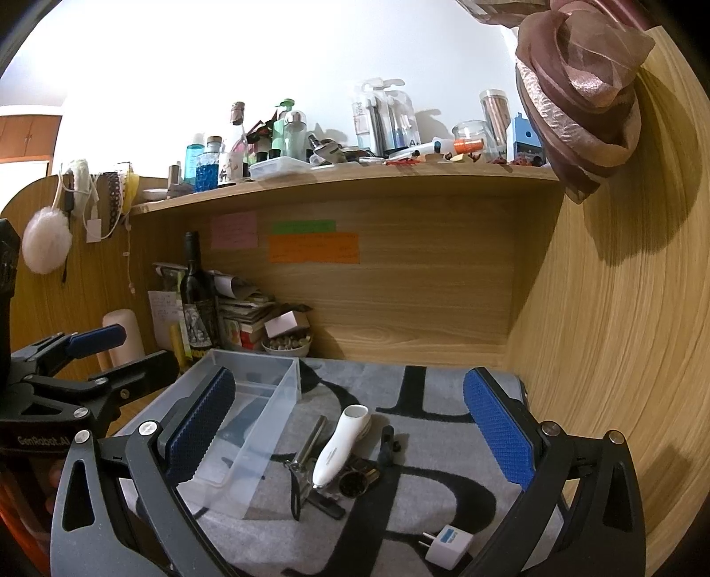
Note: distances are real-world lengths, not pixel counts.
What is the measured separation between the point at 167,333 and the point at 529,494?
2.258 ft

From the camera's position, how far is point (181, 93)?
23.17 inches

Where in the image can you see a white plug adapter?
(448, 543)

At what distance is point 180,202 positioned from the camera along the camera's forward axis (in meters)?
0.39

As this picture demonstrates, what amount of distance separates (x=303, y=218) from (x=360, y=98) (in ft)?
0.92

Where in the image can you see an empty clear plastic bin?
(248,426)

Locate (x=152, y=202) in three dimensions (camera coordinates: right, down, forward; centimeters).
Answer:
(-38.8, -18.3, 42.1)

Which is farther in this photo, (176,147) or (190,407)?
(176,147)

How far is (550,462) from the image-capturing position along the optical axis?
0.155ft

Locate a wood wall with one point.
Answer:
[621,355]

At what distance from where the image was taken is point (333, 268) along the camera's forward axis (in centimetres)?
57.1

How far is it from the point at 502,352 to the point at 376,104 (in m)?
0.56

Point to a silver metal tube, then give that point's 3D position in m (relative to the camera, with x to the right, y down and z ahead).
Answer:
[310, 439], at (-0.048, 0.190, 0.321)

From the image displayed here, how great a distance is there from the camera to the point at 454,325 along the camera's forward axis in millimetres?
528

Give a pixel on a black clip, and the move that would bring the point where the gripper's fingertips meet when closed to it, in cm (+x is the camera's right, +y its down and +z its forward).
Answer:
[388,444], offset (4.9, 14.9, 17.1)

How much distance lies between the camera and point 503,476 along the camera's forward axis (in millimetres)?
232

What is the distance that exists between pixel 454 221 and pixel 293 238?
33.5 cm

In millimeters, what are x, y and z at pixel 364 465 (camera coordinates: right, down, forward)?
(21, 203, 280)

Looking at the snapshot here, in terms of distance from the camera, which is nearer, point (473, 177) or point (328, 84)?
point (473, 177)

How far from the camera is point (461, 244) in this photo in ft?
1.60

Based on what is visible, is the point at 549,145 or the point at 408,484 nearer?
the point at 549,145

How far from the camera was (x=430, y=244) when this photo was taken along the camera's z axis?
19.94 inches
